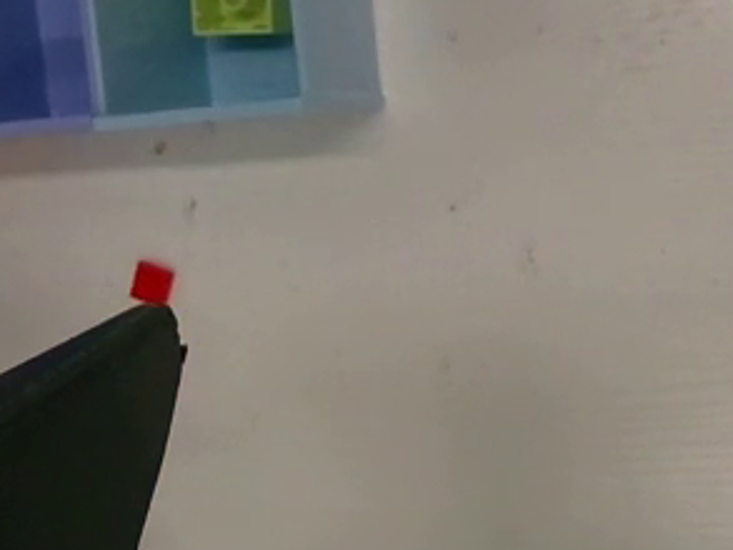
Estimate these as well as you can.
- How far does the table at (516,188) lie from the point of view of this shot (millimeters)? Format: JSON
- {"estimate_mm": 360}
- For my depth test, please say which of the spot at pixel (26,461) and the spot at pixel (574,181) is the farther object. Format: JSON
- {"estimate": "spot at pixel (574,181)"}
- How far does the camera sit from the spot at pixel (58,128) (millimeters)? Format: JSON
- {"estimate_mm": 335}
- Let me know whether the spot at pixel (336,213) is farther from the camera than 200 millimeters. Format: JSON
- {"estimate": true}
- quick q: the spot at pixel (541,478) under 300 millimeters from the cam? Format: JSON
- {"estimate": false}
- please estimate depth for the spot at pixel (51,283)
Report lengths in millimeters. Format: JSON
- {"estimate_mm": 437}
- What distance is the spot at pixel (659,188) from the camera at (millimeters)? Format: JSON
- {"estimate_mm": 342}
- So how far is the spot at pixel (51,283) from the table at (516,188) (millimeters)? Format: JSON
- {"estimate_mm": 205}
